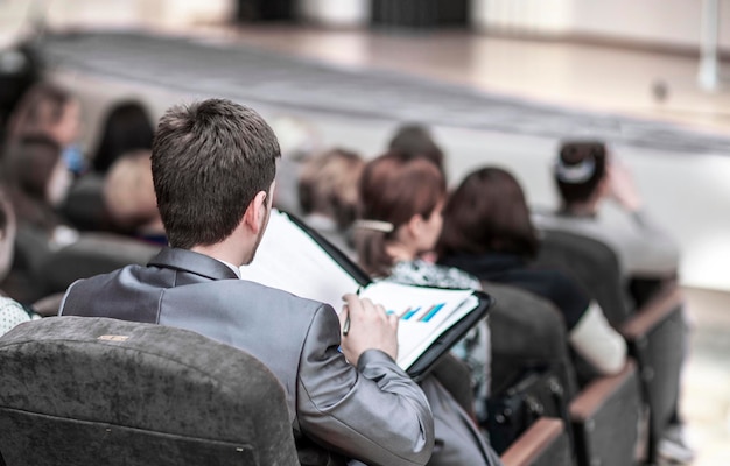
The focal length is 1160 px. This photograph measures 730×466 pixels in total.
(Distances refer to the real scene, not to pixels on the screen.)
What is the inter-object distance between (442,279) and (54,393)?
1059 millimetres

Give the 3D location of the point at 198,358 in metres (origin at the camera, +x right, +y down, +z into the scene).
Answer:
(-0.21, 0.16, 1.44)

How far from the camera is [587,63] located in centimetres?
820

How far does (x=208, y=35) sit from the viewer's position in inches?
404

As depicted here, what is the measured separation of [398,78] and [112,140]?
8.96ft

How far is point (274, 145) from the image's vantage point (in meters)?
1.65

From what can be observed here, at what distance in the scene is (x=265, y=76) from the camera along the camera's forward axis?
7.86m

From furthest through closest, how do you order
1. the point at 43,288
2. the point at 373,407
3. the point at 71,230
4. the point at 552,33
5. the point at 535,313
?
the point at 552,33
the point at 71,230
the point at 43,288
the point at 535,313
the point at 373,407

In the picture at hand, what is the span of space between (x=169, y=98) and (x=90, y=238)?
3.80 metres

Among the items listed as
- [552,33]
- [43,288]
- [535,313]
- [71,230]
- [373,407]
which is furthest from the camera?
[552,33]

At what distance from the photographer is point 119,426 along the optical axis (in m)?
1.50

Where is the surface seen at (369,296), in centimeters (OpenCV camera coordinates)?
(1, 11, 195)

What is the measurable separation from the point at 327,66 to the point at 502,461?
20.9 feet

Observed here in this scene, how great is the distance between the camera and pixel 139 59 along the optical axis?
326 inches

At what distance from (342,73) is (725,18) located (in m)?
2.58

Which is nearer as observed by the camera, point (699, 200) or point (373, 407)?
point (373, 407)

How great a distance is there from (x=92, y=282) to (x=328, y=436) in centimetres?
42

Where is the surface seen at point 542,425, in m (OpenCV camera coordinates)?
(0.40, 0.43, 2.59)

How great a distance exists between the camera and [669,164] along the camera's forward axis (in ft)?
16.9

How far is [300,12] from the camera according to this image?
11719 mm

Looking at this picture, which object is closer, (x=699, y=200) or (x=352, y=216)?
(x=352, y=216)

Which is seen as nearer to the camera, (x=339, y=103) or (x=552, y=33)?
(x=339, y=103)

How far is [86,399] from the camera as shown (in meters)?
1.50
